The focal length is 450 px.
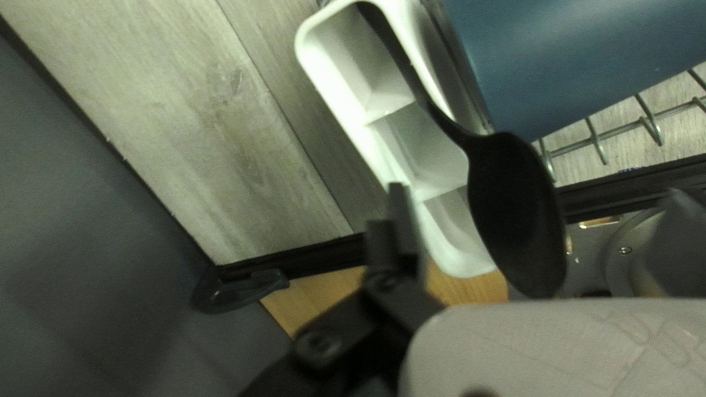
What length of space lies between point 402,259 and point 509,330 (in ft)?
0.124

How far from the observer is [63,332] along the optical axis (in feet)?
1.113

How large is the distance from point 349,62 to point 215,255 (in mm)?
303

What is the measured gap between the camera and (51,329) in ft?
1.093

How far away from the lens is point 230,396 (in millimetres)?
436

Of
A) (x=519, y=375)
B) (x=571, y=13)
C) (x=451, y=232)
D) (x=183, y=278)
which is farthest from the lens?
(x=183, y=278)

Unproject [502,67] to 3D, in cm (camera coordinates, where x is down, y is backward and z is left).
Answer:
(-5.2, -17.7, -5.9)

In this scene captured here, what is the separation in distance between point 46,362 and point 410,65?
33.4cm

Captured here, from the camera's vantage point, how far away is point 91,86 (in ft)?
1.140

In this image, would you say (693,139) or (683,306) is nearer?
(683,306)

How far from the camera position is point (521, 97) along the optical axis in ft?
0.598

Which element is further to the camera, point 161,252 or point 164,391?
point 161,252

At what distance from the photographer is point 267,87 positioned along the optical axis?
0.318 metres

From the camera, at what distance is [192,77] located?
324 millimetres

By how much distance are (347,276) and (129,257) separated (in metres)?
0.200

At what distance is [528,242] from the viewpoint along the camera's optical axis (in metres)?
0.154

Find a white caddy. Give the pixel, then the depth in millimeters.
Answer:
(339, 103), 205 millimeters

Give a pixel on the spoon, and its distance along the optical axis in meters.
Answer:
[514,210], 0.160 meters

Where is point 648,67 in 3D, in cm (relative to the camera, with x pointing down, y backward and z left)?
(-5.1, -17.4, -11.5)
